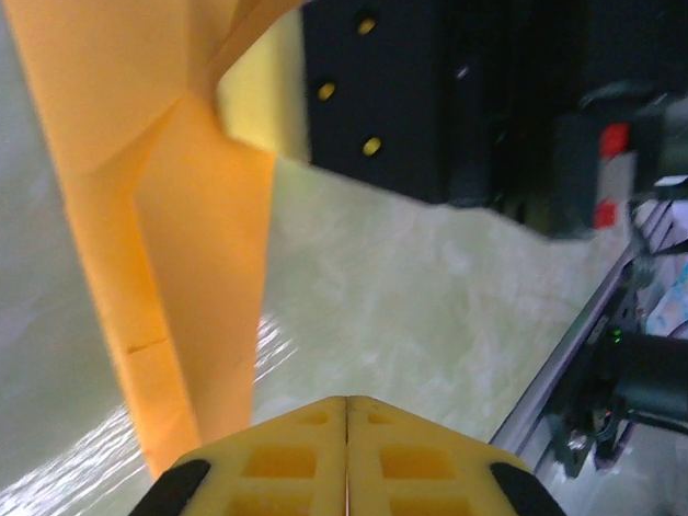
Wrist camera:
Next, the distance between the surface at [64, 114] and the surface at [381, 126].
A: 4.2 centimeters
B: 2.3 centimeters
C: 14.0 centimeters
D: 7.6 centimeters
Answer: D: 7.6 centimeters
camera distance: the surface at [64, 114] less than the surface at [413, 344]?
A: Yes
B: No
Answer: A: Yes
How far apart, point to point, are the surface at [494, 72] and the surface at [413, 344]?
A: 12.5 centimeters
B: 19.9 centimeters
Answer: A: 12.5 centimeters
Distance from camera to the surface at [494, 72]: does it exceed 6 centimeters?
A: No
B: Yes
Answer: B: Yes
From where this photo was taken, how far away is the surface at [398, 92]?
A: 9.8 centimeters
B: 19.2 centimeters
Answer: A: 9.8 centimeters
How far apart are the surface at [433, 34] and the surface at [530, 106] in real space, point to point?
A: 1.3 centimeters
B: 2.7 centimeters
Answer: B: 2.7 centimeters
how far away is the surface at [530, 106] from the camera in this shot
A: 9.6 centimeters
B: 20.1 centimeters
C: 42.5 centimeters
Answer: A: 9.6 centimeters
depth of the surface at [433, 34]
A: 16.2 centimeters
B: 3.2 centimeters
C: 5.5 centimeters
D: 9.5 centimeters
Answer: D: 9.5 centimeters
